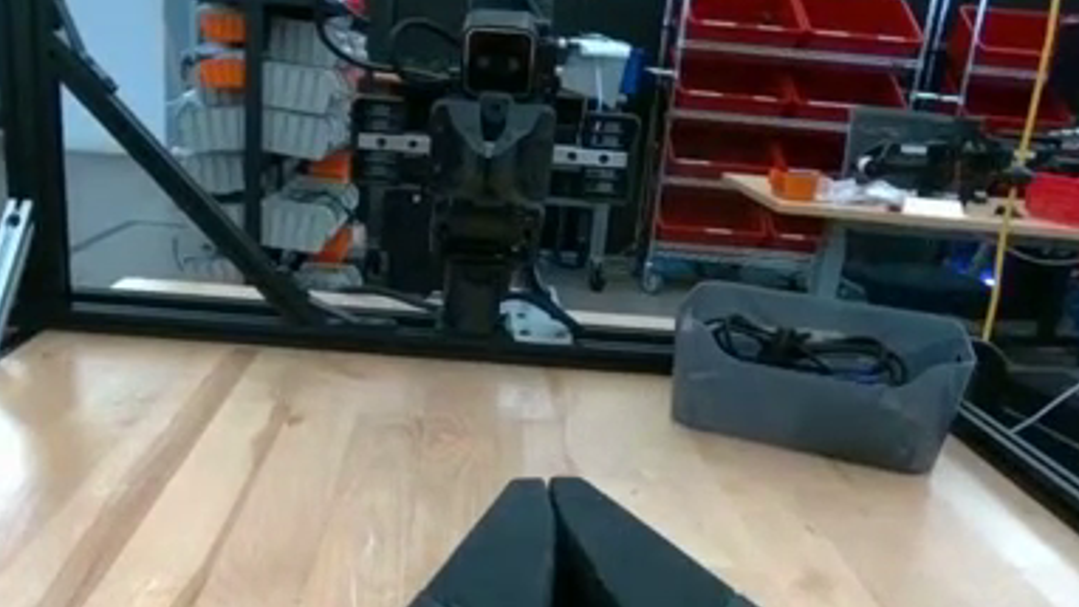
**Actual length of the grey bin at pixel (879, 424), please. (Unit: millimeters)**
176 millimetres

